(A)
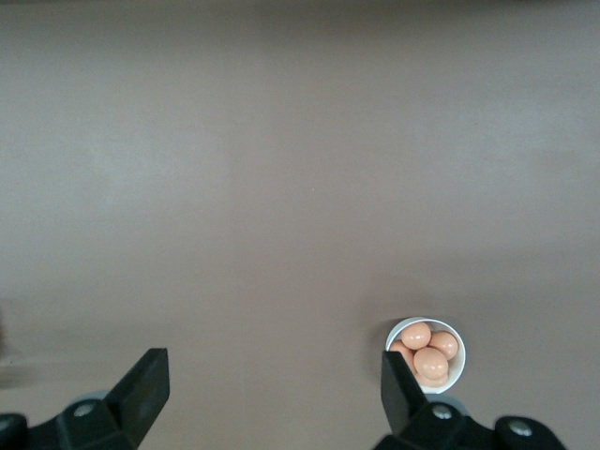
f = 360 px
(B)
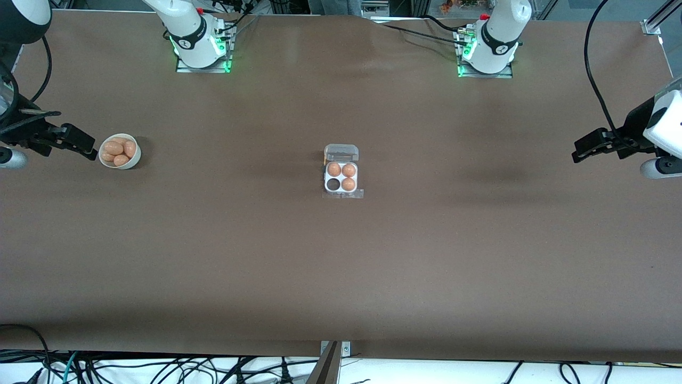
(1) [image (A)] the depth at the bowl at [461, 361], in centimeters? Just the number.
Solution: 53.8
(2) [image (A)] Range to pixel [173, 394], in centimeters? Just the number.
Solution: 57.5
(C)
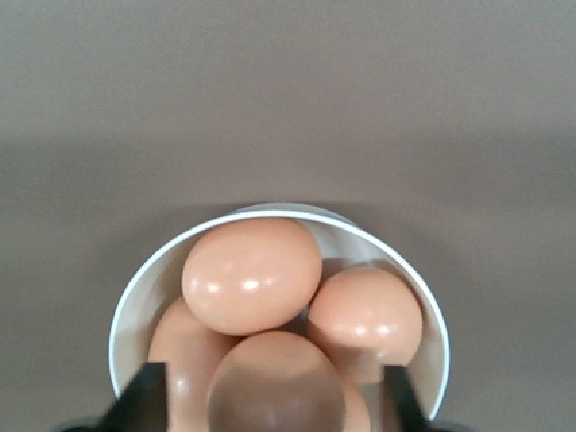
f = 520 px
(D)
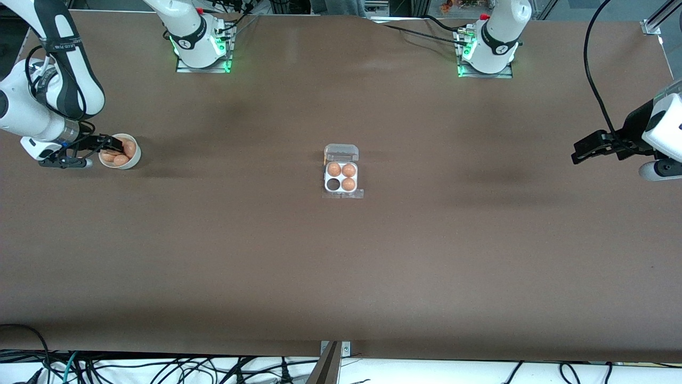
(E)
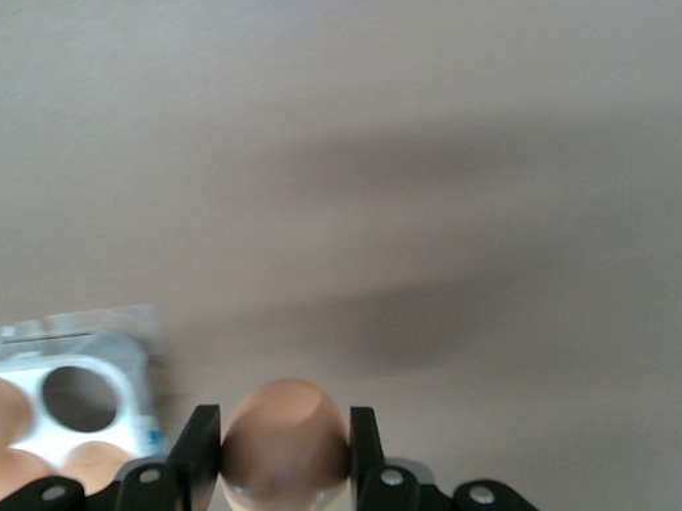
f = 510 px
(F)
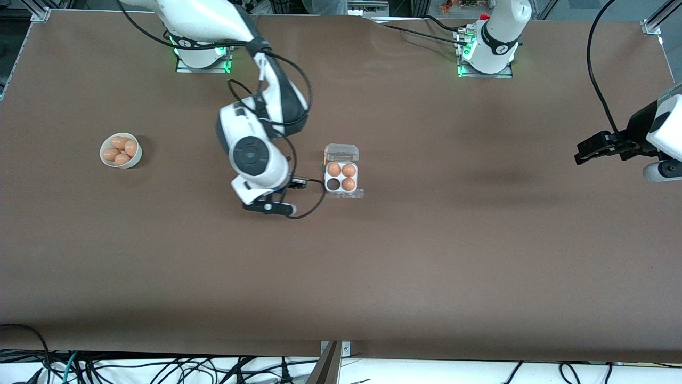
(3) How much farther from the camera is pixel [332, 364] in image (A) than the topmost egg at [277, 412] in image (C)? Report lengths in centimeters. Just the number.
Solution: 41.3
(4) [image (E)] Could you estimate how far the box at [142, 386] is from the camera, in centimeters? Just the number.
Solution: 26.4
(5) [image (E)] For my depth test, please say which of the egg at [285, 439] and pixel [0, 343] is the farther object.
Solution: pixel [0, 343]
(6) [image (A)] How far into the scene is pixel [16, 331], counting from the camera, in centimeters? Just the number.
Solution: 56.6
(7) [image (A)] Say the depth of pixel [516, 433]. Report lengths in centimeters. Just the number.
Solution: 9.3
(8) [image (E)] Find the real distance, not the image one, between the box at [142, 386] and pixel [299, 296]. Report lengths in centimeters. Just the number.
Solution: 9.6
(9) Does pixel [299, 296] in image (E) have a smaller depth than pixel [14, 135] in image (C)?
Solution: no
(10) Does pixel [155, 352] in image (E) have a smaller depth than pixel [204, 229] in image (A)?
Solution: yes
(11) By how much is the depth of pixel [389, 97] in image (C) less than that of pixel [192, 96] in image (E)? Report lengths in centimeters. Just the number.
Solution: 3.6
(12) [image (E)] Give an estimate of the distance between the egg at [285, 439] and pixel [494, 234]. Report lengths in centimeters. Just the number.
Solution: 16.2
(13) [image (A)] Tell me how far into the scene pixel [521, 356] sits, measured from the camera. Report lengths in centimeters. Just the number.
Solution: 56.9
